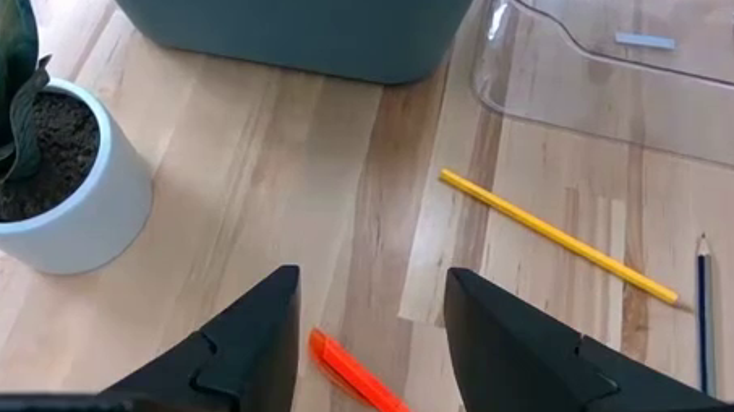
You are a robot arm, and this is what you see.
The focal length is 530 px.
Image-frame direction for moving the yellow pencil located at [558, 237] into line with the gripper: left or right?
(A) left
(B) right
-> A
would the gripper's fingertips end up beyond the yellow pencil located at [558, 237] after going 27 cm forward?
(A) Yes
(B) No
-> A
